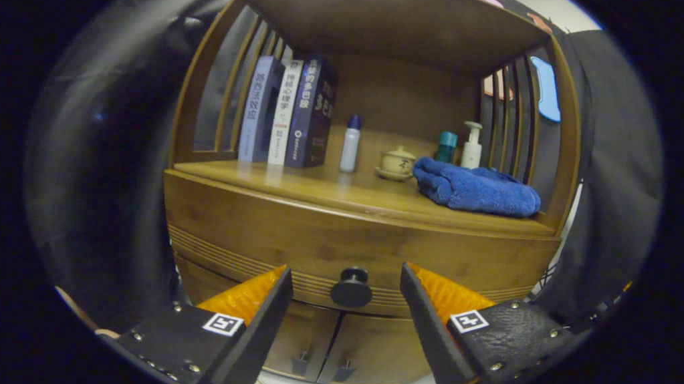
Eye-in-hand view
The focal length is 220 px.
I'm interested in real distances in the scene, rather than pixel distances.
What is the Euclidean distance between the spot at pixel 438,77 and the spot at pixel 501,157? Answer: That's roughly 31.3 cm.
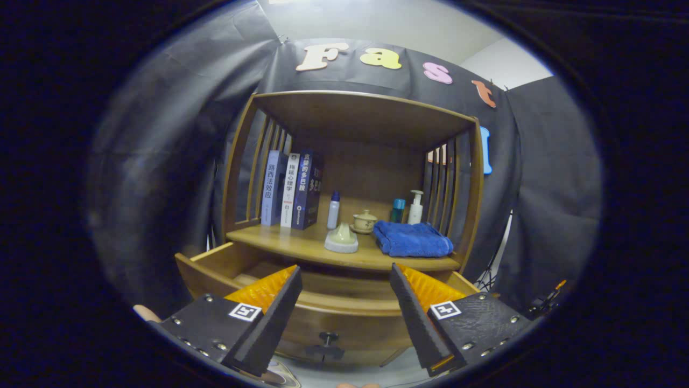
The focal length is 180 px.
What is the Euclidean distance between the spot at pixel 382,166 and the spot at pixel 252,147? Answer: That's roughly 58.9 cm.
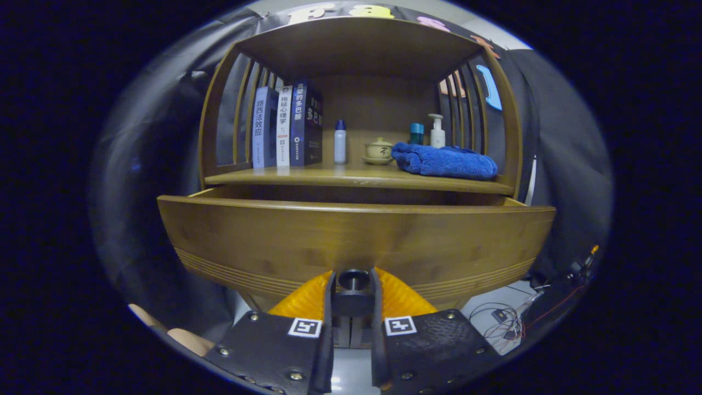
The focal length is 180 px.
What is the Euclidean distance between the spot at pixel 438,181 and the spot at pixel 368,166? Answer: That's roughly 20.9 cm.
